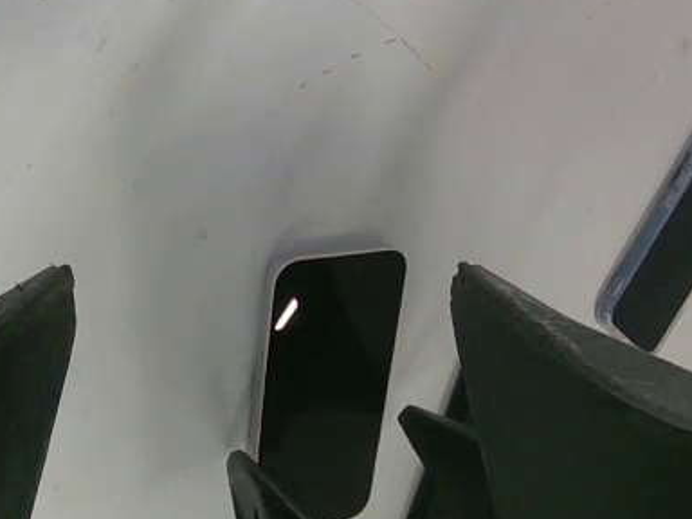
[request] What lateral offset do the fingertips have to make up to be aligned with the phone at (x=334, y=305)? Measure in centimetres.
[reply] right 3cm
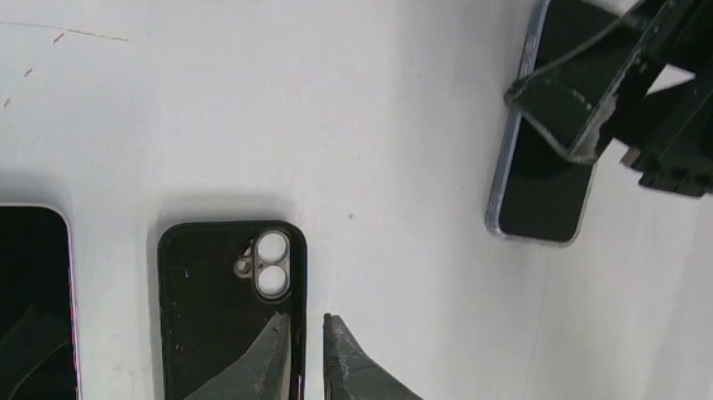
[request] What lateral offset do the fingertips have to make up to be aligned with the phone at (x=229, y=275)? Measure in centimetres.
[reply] left 4cm
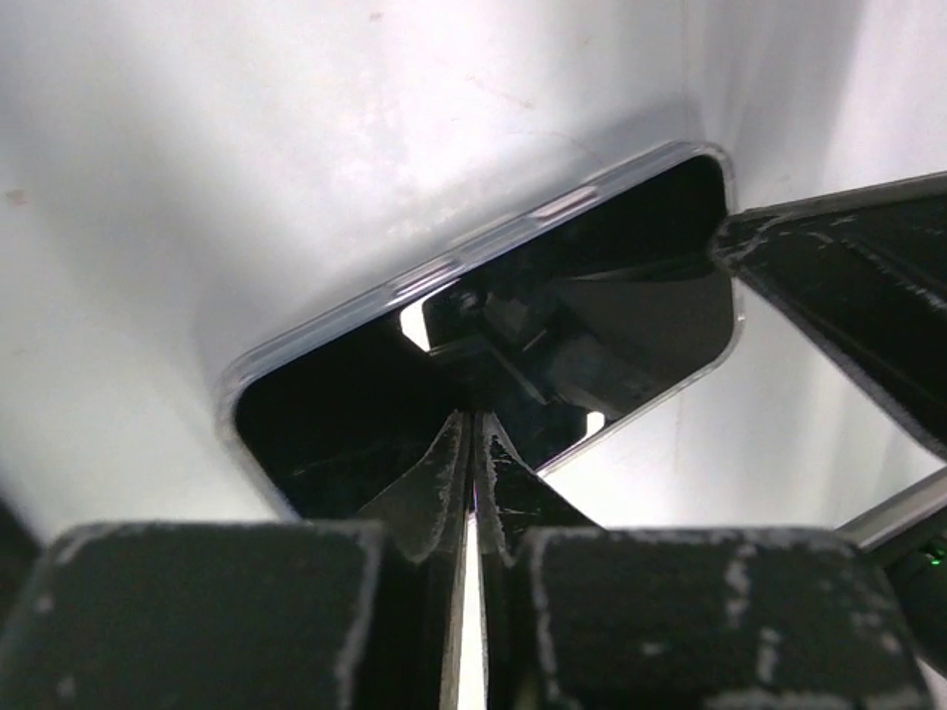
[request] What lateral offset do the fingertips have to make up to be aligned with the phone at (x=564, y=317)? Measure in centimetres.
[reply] right 3cm
